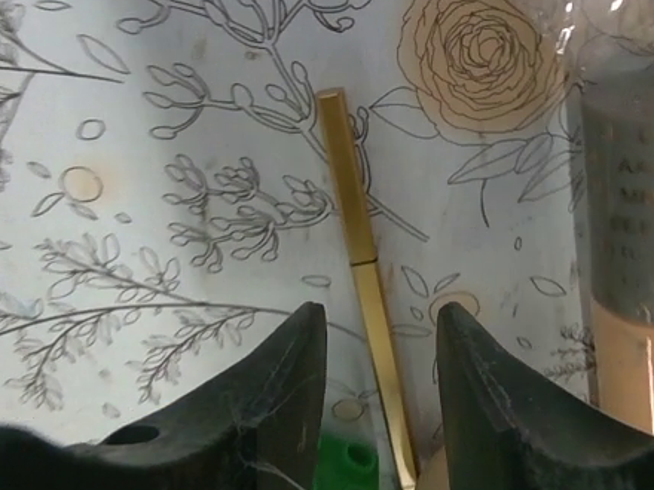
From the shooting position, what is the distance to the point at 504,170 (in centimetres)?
14.4

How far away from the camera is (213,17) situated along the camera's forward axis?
13.3 centimetres

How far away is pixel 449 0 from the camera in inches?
5.04

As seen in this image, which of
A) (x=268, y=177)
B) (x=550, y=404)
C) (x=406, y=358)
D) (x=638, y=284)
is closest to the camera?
(x=550, y=404)

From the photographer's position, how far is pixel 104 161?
14.8cm

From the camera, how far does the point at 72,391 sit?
0.18 meters

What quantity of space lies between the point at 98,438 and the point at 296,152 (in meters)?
0.10

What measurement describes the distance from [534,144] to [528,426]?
84 mm

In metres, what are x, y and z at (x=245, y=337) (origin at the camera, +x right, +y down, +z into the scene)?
(-0.020, 0.024, 0.169)

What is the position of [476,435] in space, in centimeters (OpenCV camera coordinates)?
(1.9, 2.5, 8.2)

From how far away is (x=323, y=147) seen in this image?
0.473ft

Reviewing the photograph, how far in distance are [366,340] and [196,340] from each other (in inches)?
1.72

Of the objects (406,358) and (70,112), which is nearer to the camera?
(70,112)

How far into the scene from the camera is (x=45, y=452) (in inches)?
1.44

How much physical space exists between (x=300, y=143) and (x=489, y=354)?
6.6 centimetres

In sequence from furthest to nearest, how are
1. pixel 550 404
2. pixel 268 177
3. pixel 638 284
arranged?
pixel 268 177, pixel 638 284, pixel 550 404

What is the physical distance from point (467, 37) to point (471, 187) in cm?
3.4

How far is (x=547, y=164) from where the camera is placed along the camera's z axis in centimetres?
14.3

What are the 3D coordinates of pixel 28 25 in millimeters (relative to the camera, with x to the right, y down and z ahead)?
(-61, -45, 136)

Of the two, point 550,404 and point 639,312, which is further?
point 639,312

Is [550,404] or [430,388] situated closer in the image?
[550,404]

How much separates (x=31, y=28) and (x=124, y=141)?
0.093 feet

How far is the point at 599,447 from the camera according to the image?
0.217 feet
